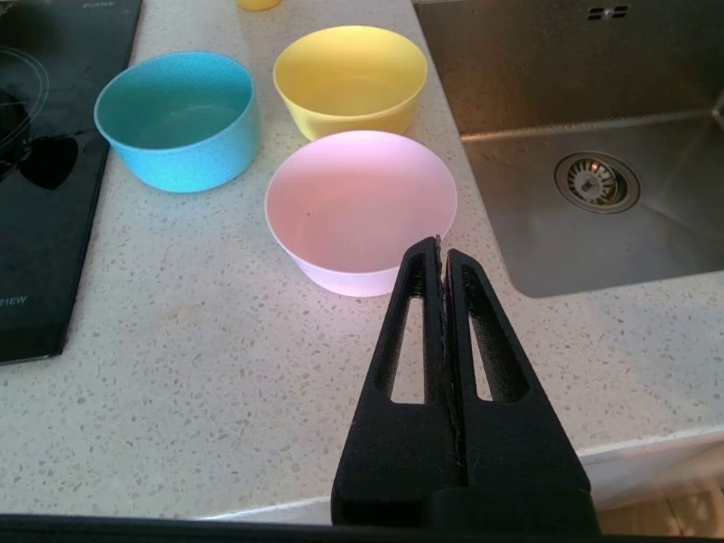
> What depth does the camera see the spot at pixel column 696, row 182 at?
A) 0.352 m B) 0.612 m C) 1.064 m D) 0.202 m
B
> Give me the depth of the spot at pixel column 581, row 130.
A) 2.319 m B) 1.266 m C) 0.692 m D) 0.378 m
C
> Ranking the spot at pixel column 610, row 132 and the spot at pixel column 535, row 251 by distance from the camera, which comes out farther?
A) the spot at pixel column 610, row 132 B) the spot at pixel column 535, row 251
A
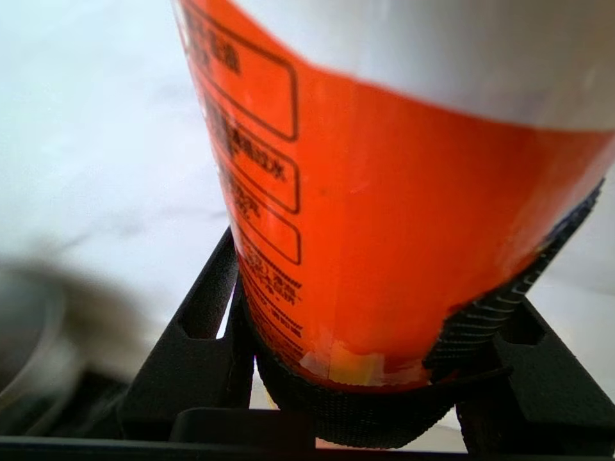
> What depth does the camera see the spot at pixel column 573, row 414 at?
A) 0.067 m B) 0.228 m C) 0.124 m
A
> Give me the depth of the spot at pixel column 212, row 363.
A) 0.075 m B) 0.146 m
A
> Ranking the spot at pixel column 126, row 344 and the spot at pixel column 202, row 376 by distance from the camera, which comes out farther?
A) the spot at pixel column 202, row 376 B) the spot at pixel column 126, row 344
B
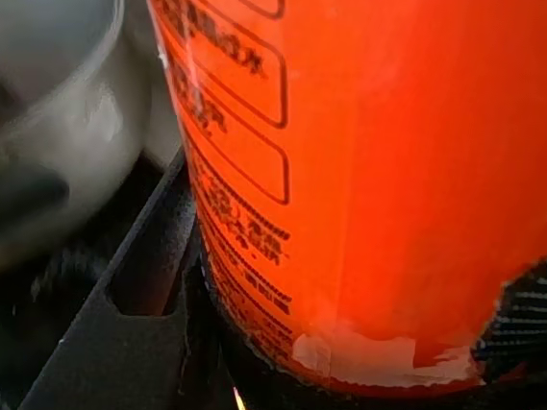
> What depth does the camera see the spot at pixel column 129, row 286 at?
A) 0.082 m B) 0.213 m C) 0.342 m D) 0.132 m
A
> Give me the depth of the spot at pixel column 144, row 253.
A) 0.053 m B) 0.086 m
B
